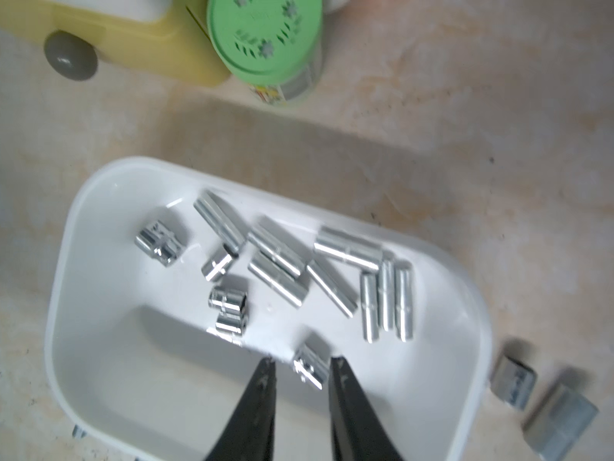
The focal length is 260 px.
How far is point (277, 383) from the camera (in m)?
0.206
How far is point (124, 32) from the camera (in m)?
0.143
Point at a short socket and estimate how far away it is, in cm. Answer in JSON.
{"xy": [309, 369], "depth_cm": 20.2}
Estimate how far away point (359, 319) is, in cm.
19.6
